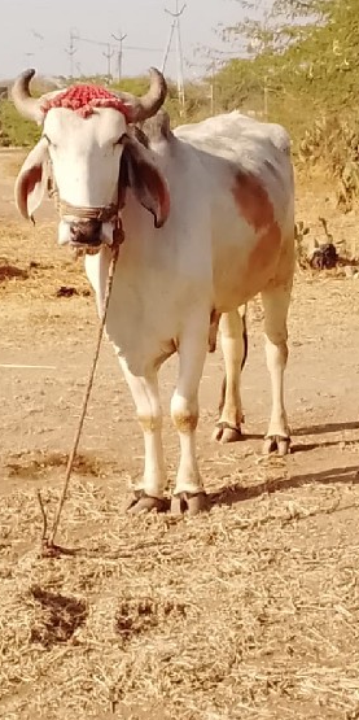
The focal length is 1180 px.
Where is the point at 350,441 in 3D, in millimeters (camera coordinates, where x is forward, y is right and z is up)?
(6974, 1006, -480)

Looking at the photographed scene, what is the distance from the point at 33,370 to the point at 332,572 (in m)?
4.33

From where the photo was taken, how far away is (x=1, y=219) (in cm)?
1808

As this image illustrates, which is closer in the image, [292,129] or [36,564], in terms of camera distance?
[36,564]

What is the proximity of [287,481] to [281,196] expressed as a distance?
1.59 metres

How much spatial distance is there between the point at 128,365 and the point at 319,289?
261 inches

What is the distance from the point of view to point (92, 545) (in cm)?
537

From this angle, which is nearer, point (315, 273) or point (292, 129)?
point (315, 273)

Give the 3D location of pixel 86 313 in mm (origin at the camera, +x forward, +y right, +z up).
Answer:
(11133, -880, 440)

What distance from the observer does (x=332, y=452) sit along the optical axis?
678 cm

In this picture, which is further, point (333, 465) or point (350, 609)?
point (333, 465)

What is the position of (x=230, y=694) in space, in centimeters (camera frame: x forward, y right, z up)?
(408, 17, -115)

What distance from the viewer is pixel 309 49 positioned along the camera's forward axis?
1619cm

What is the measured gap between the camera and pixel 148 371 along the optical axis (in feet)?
18.6

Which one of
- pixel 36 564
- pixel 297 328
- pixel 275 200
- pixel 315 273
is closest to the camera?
pixel 36 564

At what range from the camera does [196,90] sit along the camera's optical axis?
28222mm

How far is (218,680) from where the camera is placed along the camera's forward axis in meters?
4.18

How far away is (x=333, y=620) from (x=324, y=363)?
4.47m

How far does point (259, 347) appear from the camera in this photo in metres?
9.79

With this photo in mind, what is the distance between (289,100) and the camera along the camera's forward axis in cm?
1763

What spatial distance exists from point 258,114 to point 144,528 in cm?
1608

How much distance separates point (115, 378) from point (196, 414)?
2.80 meters

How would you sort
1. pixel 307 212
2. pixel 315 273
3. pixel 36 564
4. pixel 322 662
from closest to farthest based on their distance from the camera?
pixel 322 662 → pixel 36 564 → pixel 315 273 → pixel 307 212
